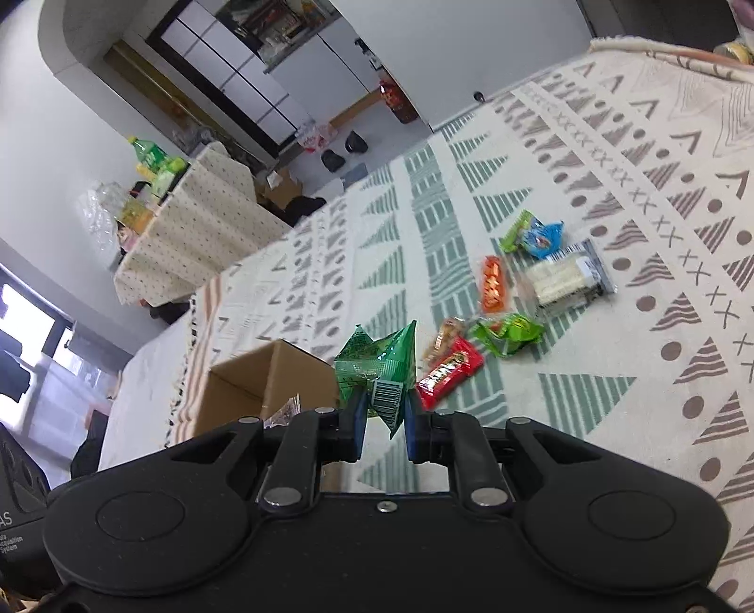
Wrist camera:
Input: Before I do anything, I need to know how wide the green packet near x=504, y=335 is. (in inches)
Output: 1.3
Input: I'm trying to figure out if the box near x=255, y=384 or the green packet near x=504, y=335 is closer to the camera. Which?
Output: green packet
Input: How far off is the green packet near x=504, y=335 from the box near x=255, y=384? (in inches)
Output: 11.5
